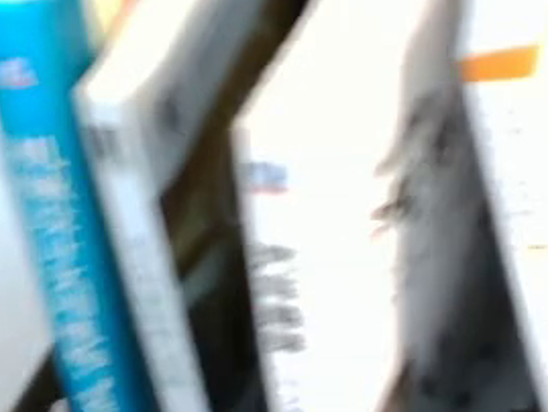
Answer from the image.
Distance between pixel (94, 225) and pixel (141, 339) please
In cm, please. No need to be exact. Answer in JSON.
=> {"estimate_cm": 4}
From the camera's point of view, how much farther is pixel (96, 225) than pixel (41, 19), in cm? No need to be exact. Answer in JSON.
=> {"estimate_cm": 4}
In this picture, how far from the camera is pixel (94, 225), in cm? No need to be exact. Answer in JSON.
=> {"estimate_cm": 31}
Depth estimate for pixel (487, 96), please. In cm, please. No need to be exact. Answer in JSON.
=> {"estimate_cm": 21}
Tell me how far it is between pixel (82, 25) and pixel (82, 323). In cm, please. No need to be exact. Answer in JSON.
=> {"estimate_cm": 9}
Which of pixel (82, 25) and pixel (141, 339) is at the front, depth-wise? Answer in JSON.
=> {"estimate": "pixel (82, 25)"}
